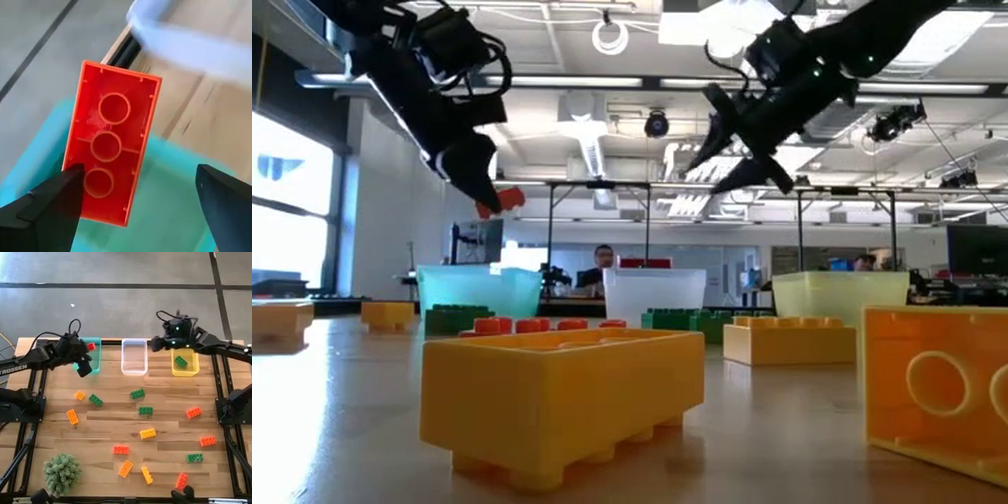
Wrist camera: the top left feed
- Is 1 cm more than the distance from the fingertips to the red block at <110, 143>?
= no
